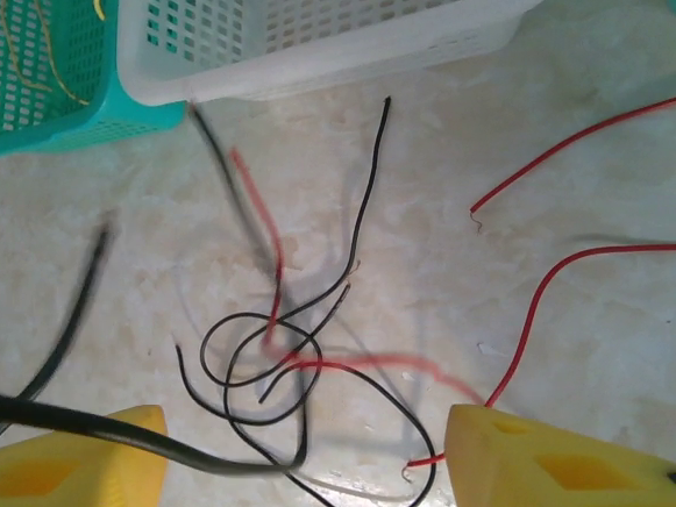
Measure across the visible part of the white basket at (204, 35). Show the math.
Real size ≈ 24.1 cm
Edge pixels: (119, 38), (510, 38)
Size in pixels = 510 − 119 = 391 px
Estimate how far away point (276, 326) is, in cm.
34.2
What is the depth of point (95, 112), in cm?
29.9
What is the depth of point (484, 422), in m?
0.081
